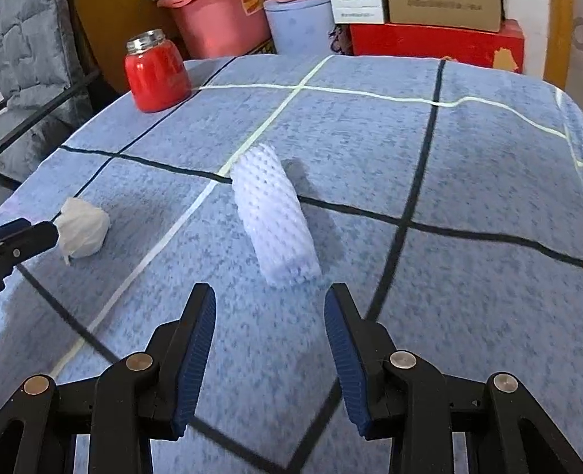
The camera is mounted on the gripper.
point (13, 136) z-depth: 38.3 cm
closest between point (487, 324) and point (429, 164): point (487, 324)
point (143, 14) behind point (10, 16) (depth): 26.2 cm
